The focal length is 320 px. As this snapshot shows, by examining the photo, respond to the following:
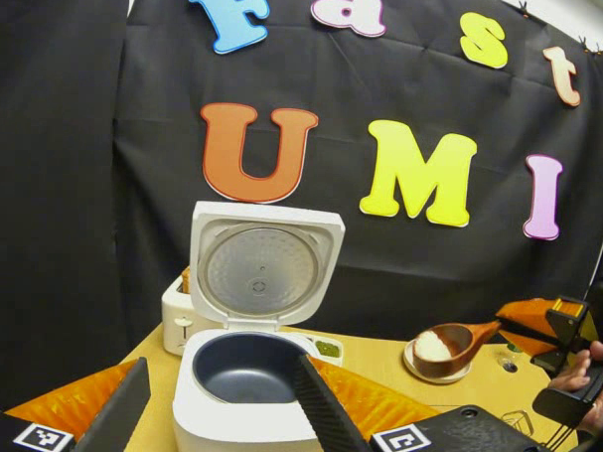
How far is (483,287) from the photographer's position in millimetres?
858

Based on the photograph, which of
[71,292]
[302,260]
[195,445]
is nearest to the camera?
[195,445]

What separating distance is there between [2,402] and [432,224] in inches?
51.00

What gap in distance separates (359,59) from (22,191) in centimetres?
92.1

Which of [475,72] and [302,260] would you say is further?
[475,72]

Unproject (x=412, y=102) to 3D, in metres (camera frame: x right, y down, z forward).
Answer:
(0.321, -0.376, 0.778)

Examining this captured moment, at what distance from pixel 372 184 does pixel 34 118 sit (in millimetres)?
849

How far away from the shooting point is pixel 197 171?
2.606 ft

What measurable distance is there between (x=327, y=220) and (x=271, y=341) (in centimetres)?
25.3

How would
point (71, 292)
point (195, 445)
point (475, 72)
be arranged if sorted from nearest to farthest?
1. point (195, 445)
2. point (71, 292)
3. point (475, 72)

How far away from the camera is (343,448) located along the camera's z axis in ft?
0.266

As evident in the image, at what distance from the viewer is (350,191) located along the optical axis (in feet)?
2.707

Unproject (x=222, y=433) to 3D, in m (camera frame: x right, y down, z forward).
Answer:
(-0.070, 0.250, 0.260)

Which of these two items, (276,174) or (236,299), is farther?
(276,174)

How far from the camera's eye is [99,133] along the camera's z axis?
2.168 feet

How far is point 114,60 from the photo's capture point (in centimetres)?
64.0

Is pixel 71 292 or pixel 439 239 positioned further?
pixel 439 239

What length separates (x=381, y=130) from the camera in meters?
0.797

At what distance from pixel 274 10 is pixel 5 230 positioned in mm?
955

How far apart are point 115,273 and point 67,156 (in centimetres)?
40.8

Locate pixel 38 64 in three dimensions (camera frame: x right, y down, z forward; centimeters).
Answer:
(-55.7, -42.8, 43.1)

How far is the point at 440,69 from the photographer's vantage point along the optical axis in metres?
0.744

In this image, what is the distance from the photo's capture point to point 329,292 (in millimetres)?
856
